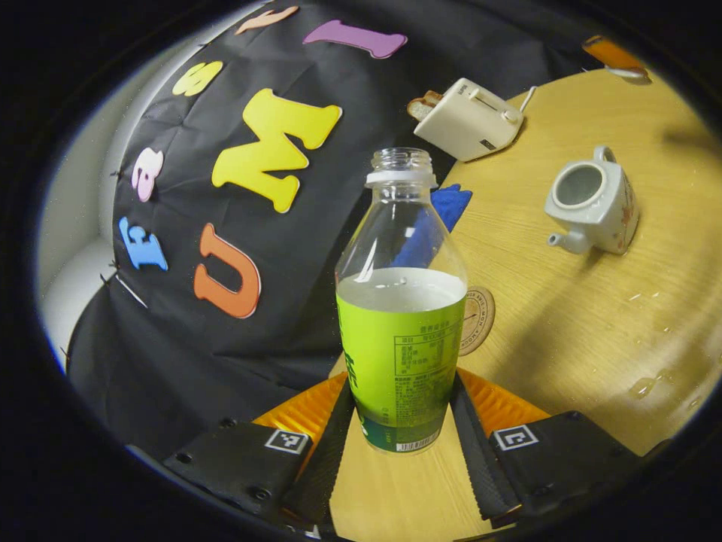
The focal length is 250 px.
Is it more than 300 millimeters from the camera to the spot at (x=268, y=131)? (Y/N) Y
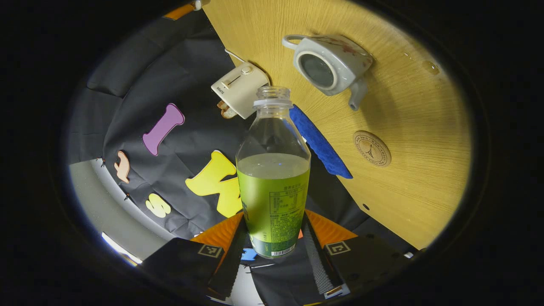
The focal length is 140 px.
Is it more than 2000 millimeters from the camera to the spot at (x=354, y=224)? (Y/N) N
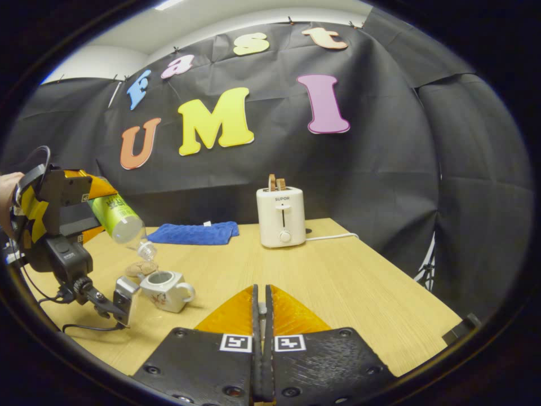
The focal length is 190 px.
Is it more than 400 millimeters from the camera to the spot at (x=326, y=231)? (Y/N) Y
